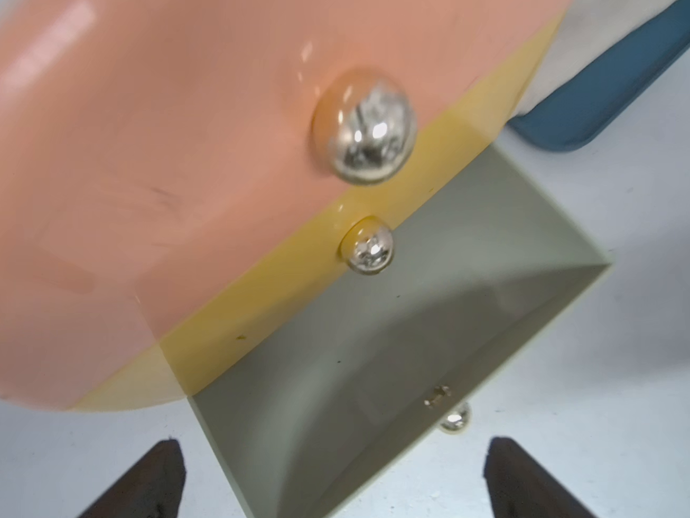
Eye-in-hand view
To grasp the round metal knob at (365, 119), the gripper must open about 1.9 cm.
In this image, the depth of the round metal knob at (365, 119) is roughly 6.3 cm.
